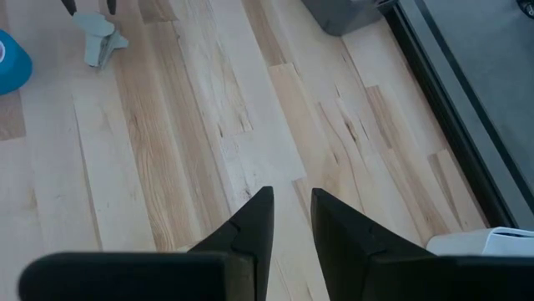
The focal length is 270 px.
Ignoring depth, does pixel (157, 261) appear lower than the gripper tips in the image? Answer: yes
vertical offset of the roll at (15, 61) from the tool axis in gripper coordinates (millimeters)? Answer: 45 millimeters up
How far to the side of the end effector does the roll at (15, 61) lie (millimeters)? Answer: 252 millimeters left
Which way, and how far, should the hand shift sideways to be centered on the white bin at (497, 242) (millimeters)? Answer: 240 millimeters right
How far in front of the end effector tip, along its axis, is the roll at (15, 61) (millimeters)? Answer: 176 millimeters
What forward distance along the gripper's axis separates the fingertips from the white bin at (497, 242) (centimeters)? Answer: 14.5 centimeters
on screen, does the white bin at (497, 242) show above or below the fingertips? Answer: below
